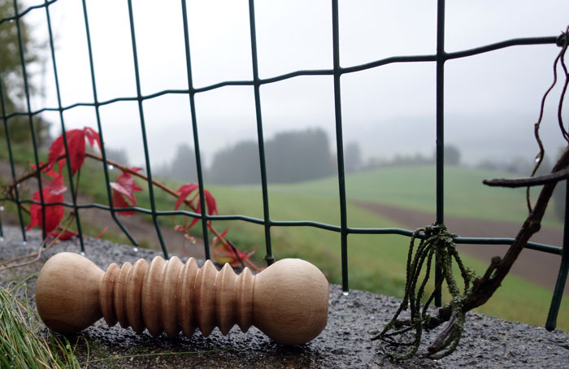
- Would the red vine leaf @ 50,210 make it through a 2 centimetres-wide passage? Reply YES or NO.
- NO
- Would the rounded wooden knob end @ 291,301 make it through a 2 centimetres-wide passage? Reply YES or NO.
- NO
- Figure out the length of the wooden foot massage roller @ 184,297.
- 16.9 centimetres
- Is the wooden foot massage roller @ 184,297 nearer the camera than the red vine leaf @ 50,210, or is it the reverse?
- The wooden foot massage roller
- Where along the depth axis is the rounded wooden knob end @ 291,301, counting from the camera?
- 28.4 centimetres
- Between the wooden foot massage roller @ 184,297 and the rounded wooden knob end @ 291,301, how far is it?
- 6.3 centimetres
